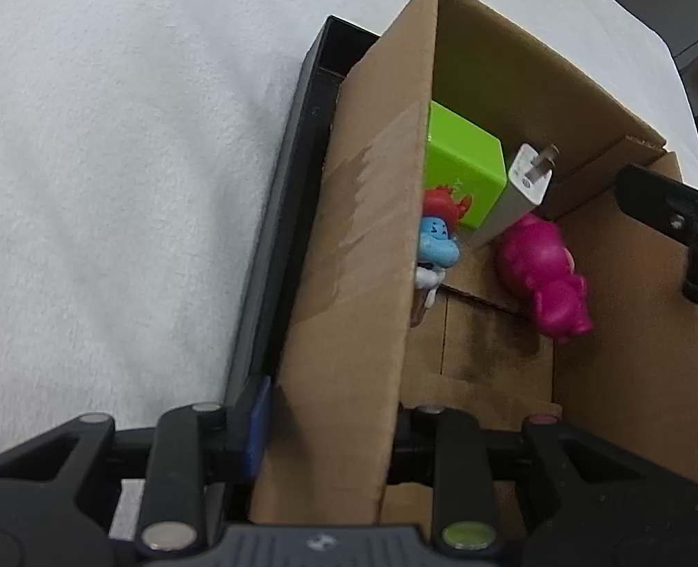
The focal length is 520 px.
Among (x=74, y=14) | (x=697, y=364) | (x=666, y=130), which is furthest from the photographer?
(x=666, y=130)

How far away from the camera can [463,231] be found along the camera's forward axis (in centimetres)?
24.3

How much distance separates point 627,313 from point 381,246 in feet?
0.52

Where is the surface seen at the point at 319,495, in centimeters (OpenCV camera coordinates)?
(-0.7, 5.0, 11.5)

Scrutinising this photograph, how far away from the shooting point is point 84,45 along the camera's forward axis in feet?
0.67

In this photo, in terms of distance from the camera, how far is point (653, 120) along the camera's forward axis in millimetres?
469

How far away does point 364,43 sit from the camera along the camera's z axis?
0.25 metres

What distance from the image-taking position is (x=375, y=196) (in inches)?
5.77

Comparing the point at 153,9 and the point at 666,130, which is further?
the point at 666,130

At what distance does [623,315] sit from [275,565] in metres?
0.22

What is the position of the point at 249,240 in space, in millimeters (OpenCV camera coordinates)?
(-42, -18, 215)

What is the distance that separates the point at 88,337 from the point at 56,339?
1.2 centimetres

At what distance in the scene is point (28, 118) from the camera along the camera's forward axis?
0.18 m

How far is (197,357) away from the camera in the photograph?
0.622 feet

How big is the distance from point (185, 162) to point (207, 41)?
0.08 metres

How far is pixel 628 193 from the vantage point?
169 mm

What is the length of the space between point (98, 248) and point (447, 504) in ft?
0.54

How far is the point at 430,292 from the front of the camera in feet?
0.71

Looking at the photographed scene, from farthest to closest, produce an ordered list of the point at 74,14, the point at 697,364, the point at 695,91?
the point at 695,91 → the point at 74,14 → the point at 697,364

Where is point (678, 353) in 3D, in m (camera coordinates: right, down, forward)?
(0.141, 0.031, 0.187)

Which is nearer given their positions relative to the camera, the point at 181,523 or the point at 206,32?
the point at 181,523

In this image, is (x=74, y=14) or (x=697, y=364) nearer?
(x=697, y=364)

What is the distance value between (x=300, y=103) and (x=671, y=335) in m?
0.20
